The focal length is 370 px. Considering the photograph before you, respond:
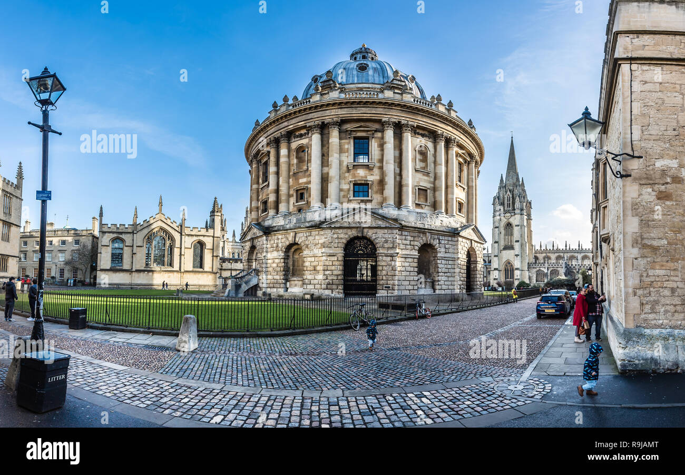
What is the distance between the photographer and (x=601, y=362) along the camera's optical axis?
826 cm

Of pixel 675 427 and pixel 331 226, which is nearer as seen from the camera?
pixel 675 427

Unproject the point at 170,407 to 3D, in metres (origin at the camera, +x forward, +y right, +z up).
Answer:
(5.57, -2.61, -2.58)

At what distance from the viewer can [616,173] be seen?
27.0ft

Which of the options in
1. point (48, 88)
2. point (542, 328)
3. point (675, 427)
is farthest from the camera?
point (542, 328)

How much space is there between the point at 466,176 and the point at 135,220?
1894 inches

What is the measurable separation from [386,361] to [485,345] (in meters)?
3.76

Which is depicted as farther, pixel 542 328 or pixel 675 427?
pixel 542 328

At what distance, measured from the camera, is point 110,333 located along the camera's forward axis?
12164 millimetres

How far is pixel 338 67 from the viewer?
38.2m

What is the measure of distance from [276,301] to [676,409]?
19064mm

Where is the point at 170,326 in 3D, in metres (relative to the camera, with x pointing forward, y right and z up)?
(12.55, -5.88, -3.05)

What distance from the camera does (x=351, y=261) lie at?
86.8 feet

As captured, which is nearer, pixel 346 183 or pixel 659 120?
pixel 659 120

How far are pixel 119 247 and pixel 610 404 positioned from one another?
62496 mm

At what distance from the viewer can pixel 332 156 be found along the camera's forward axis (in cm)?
2784

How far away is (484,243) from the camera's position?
3416 cm

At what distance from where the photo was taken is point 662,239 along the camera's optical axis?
768cm

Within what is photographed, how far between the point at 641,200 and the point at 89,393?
11.2m

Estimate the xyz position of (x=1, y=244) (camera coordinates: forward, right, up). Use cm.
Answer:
(3969, -3681, -71)

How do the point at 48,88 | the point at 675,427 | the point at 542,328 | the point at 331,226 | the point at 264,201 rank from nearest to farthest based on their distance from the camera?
the point at 675,427, the point at 48,88, the point at 542,328, the point at 331,226, the point at 264,201

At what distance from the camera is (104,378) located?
7004 mm
